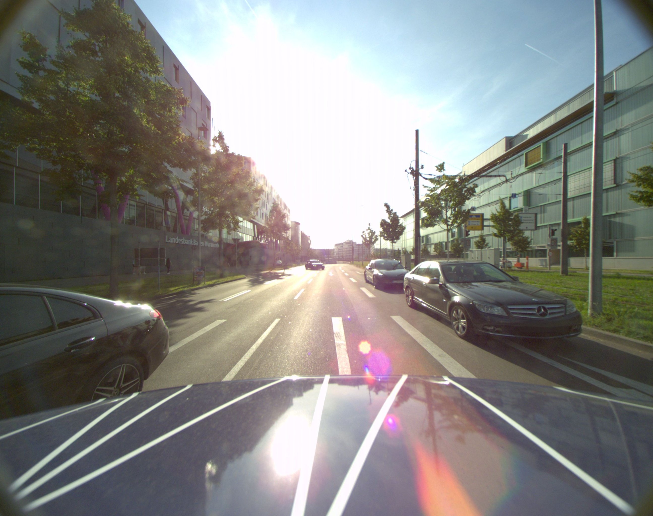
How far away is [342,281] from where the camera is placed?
16.0m

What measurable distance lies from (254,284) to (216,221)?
979 cm

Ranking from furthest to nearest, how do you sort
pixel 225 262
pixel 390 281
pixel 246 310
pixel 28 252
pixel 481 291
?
pixel 225 262 → pixel 28 252 → pixel 390 281 → pixel 246 310 → pixel 481 291

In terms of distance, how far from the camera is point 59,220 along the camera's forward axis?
16894 millimetres

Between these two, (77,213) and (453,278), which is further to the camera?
(77,213)

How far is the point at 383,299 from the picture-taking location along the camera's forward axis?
9.09 m

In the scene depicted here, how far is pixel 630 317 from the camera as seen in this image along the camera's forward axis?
213 inches

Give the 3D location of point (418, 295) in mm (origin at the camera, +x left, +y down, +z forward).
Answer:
(-2339, 902, 5927)

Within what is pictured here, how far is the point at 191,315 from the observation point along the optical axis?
732 centimetres

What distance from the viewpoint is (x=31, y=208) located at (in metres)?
16.8

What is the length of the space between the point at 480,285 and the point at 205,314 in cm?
800

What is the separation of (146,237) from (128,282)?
37.5 ft

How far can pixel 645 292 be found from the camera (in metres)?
9.54

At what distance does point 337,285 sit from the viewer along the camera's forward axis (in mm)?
14027

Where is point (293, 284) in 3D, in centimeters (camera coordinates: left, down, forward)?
(231, 159, 1522)

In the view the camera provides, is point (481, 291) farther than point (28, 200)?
No

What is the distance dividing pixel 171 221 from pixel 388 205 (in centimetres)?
2835

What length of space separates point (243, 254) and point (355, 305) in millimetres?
53010

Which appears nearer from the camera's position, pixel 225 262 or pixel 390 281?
pixel 390 281

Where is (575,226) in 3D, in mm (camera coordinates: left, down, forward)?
(-31922, -4402, 29581)

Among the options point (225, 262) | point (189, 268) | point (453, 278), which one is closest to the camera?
point (453, 278)

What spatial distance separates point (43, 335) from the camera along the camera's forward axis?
1886 mm

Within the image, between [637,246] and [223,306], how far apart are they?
46430mm
